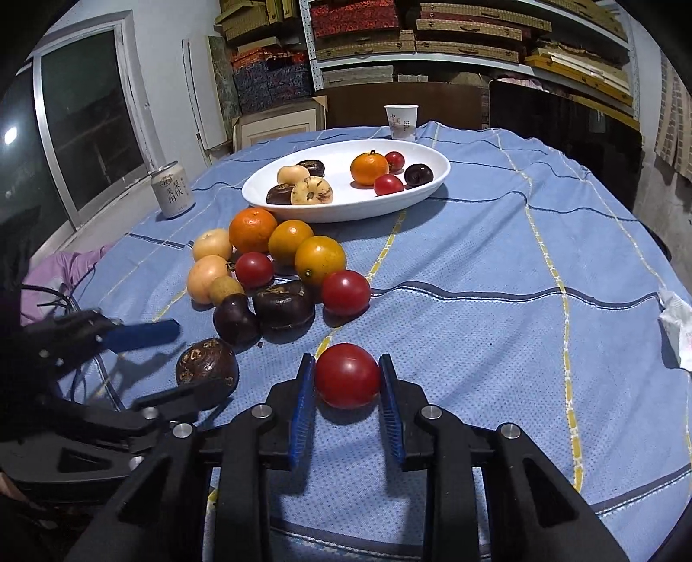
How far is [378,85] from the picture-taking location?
3.476ft

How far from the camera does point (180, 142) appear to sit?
1.113 metres

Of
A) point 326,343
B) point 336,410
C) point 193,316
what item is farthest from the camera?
point 193,316

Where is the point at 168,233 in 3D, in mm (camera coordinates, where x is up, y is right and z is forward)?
(94, -271, 330)

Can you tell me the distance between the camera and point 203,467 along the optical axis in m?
0.060

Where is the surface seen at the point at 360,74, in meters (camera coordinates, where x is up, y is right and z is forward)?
(1.191, 0.066, 1.069)

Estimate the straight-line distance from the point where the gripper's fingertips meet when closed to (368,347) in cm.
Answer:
2.7

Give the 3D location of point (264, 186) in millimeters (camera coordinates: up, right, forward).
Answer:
(143, -111, 320)

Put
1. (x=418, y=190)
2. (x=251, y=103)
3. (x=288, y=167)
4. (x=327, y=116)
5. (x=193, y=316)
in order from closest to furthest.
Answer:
(x=193, y=316) → (x=418, y=190) → (x=288, y=167) → (x=327, y=116) → (x=251, y=103)

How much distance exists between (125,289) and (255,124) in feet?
4.980

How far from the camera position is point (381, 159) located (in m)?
0.283

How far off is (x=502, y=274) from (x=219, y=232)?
9.81 inches

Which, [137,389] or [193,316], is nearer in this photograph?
[137,389]

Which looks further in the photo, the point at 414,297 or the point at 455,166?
the point at 455,166

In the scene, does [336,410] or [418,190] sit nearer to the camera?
[336,410]

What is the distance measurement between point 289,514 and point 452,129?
0.781m

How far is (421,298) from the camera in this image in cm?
17.2

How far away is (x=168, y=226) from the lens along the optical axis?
0.351 metres

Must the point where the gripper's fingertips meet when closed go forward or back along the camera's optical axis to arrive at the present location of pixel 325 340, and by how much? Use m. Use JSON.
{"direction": "forward", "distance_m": 0.030}

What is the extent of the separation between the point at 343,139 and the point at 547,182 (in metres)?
0.455

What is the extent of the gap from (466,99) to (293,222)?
1.343 metres

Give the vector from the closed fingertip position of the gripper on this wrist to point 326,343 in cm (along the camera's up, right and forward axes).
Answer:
(0.7, -1.4, 2.8)

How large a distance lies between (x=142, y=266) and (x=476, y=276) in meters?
0.375

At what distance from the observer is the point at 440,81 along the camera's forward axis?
1004 mm

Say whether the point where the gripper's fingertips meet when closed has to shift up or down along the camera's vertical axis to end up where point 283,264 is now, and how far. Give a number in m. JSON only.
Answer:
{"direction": "up", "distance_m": 0.061}

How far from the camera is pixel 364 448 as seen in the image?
10.9cm

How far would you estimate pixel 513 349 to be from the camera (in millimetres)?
133
